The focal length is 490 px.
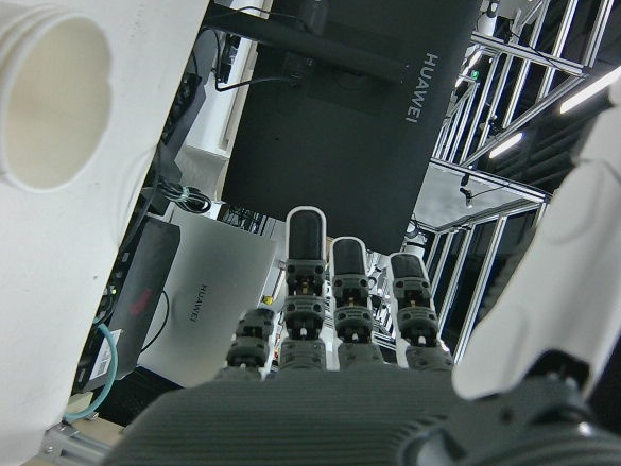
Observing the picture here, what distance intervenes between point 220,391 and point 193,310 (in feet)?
2.866

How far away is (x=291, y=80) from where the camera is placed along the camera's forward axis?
808mm

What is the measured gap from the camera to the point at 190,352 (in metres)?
0.933

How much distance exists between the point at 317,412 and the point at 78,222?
18.19 inches

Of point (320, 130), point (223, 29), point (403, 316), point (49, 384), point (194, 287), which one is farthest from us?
point (194, 287)

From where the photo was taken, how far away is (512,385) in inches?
2.90

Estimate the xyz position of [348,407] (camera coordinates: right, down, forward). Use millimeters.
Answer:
(7, 32, 92)

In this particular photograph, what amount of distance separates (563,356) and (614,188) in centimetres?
2.8

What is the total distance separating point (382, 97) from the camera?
787 millimetres

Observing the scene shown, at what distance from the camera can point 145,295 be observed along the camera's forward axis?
2.664 ft

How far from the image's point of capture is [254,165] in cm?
83.8

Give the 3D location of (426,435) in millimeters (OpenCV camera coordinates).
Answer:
(19, 33, 81)

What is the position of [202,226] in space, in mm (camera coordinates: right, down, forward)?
(-206, -12, 937)

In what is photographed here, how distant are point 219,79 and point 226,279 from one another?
379 mm

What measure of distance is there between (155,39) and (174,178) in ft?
1.078

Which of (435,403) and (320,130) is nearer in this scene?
(435,403)

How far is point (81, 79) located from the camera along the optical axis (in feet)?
0.807

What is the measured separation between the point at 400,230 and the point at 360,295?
0.613 metres

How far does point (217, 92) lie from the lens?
0.989 metres

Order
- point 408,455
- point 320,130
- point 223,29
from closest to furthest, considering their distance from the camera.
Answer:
point 408,455 → point 223,29 → point 320,130

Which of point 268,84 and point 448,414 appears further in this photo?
point 268,84

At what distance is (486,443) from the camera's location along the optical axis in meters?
0.071

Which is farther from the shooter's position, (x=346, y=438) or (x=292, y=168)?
(x=292, y=168)
